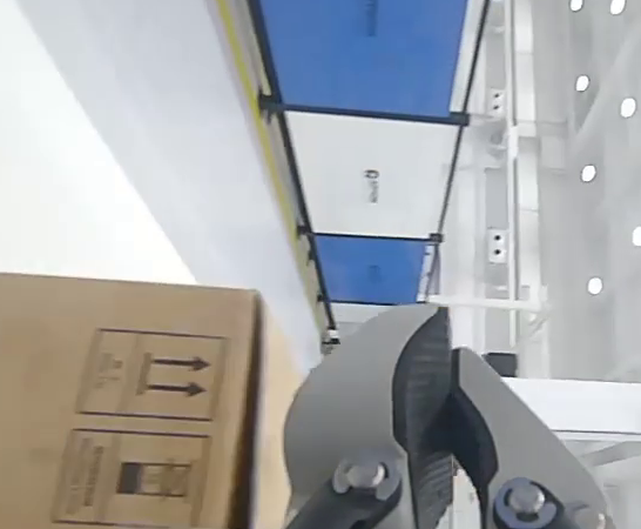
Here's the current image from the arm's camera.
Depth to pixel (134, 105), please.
1.95 m
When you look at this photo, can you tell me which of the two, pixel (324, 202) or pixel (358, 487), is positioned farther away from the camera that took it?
Pixel (324, 202)
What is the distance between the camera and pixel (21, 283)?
0.23 m
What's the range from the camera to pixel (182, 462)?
0.19 m
